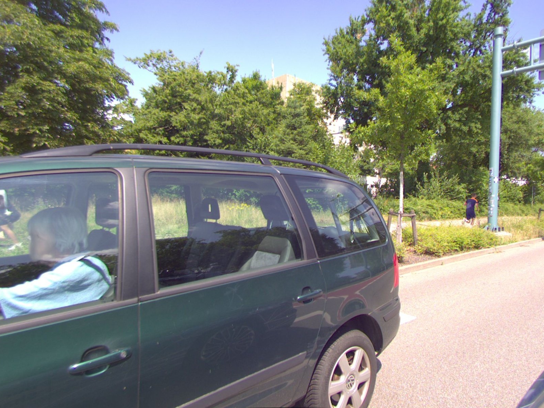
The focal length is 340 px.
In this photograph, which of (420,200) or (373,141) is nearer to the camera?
(373,141)

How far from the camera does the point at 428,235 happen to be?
9.06 meters

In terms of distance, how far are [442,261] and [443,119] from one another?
60.5 feet

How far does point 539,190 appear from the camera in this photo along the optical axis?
36107mm

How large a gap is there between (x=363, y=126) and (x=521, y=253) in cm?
602

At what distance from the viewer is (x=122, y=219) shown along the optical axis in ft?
7.19

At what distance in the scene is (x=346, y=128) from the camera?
29.8 feet

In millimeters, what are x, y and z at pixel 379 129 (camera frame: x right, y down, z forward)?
(2797, -1867, 8611)

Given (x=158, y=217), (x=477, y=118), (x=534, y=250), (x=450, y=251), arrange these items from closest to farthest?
1. (x=158, y=217)
2. (x=450, y=251)
3. (x=534, y=250)
4. (x=477, y=118)

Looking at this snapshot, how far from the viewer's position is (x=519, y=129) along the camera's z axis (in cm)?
3054

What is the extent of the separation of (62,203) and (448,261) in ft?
28.4

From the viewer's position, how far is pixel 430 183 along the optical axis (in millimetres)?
24559

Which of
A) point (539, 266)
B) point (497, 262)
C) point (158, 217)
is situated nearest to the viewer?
point (158, 217)

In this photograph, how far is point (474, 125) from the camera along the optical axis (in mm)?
22034

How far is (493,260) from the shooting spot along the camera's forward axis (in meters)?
8.42

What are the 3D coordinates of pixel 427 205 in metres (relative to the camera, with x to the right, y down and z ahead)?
(9.85, 0.11, 20.89)

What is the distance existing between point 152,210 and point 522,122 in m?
38.9

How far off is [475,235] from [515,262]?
70.0 inches

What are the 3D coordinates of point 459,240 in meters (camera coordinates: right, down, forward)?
(5.35, 1.01, 9.40)

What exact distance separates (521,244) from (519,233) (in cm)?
128

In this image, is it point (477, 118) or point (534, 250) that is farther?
point (477, 118)

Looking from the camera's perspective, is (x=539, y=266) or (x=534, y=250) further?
(x=534, y=250)

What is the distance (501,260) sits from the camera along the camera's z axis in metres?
8.49
